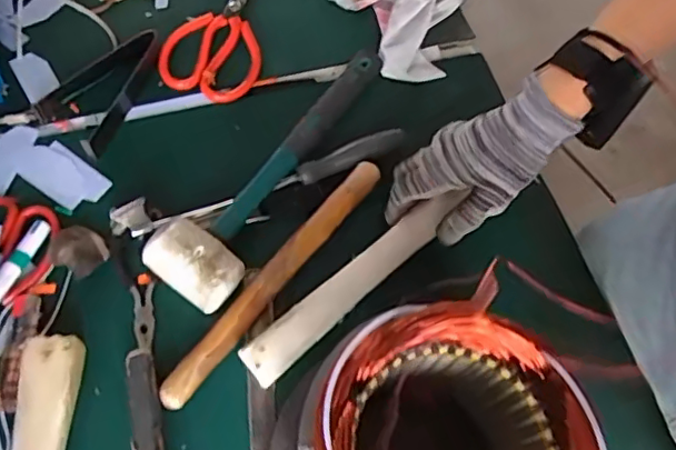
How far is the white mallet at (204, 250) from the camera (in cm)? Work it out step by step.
Edges: (377, 57), (170, 288)
Actual size ≈ 26.8 cm
Apparent size = √((377 - 170)² + (288 - 57)²) = 310 px
Focal length ≈ 620 px
Distance = focal length · actual size / apparent size = 620 · 26.8 / 310 = 53.6 cm
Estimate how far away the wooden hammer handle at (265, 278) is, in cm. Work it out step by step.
Edges: (373, 162), (163, 405)
Actual size ≈ 25.6 cm
Apparent size = √((373 - 163)² + (405 - 162)²) = 321 px
Distance = focal length · actual size / apparent size = 620 · 25.6 / 321 = 49.4 cm
